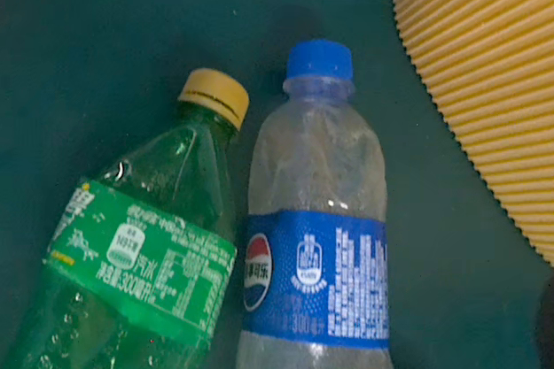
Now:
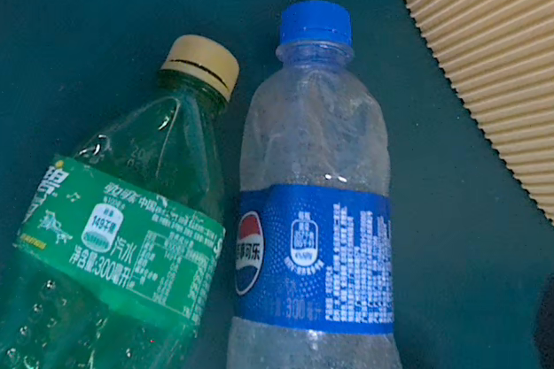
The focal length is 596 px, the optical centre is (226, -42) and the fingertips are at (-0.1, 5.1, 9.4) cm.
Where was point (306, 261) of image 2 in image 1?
[311, 280]
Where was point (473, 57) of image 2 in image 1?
[465, 94]
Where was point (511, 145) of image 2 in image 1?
[499, 176]
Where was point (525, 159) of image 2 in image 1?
[511, 190]
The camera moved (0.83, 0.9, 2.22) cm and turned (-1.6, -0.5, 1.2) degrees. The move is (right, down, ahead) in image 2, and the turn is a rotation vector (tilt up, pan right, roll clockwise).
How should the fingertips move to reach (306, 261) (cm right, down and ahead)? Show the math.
In image 1: (311, 280)
Lens distortion: small, but non-square pixels can throw off triangulation
Estimated depth ≈ 19.4 cm
Right of the camera ≈ 2.6 cm
Down from the camera ≈ 9.2 cm
From the fingertips = (right, down, depth) - fingertips = (2.6, 9.2, 19.4) - (-0.1, 5.1, 9.4) = (2.7, 4.1, 10.0) cm
Between the fingers? no
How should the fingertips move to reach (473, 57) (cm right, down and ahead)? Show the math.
In image 1: (465, 94)
Lens distortion: small, but non-square pixels can throw off triangulation
Estimated depth ≈ 26.1 cm
Right of the camera ≈ 10.9 cm
Down from the camera ≈ 4.0 cm
From the fingertips = (right, down, depth) - fingertips = (10.9, 4.0, 26.1) - (-0.1, 5.1, 9.4) = (11.0, -1.1, 16.7) cm
Between the fingers? no
